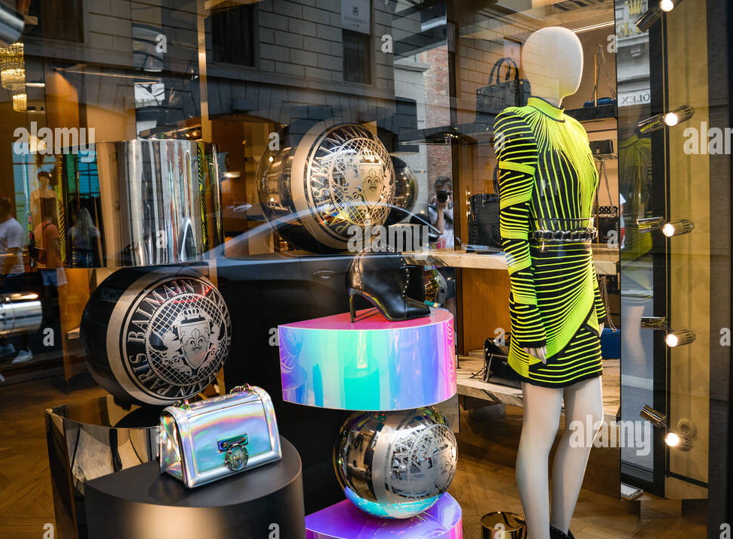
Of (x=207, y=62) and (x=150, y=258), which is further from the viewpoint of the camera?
(x=207, y=62)

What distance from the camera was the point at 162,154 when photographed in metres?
1.15

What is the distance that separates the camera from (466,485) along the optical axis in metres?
1.72

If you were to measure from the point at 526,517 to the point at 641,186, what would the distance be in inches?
37.3

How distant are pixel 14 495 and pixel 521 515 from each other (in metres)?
1.41

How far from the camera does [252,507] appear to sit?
1.04m

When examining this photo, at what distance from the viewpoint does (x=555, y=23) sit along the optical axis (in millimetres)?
1396

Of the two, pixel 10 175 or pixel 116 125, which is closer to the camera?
pixel 10 175

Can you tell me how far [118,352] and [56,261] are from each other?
0.47m

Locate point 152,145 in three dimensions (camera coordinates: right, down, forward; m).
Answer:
(-0.44, -0.26, 1.15)

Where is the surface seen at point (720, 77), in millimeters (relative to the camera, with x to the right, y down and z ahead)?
(940, -509, 1418)

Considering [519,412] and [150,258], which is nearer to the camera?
[150,258]

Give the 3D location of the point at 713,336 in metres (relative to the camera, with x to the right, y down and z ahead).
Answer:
(0.97, 0.19, 1.48)

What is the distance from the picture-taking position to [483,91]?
1497mm

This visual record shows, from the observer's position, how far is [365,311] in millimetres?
1551

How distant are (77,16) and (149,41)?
20 centimetres

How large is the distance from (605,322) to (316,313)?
2.70ft

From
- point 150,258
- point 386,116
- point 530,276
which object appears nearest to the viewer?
point 150,258

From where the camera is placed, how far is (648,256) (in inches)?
58.9

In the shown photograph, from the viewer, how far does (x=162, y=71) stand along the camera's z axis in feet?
5.65

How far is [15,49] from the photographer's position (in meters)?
1.50

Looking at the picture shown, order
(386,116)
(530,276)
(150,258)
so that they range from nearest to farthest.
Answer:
(150,258)
(530,276)
(386,116)

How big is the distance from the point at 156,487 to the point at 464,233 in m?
1.09
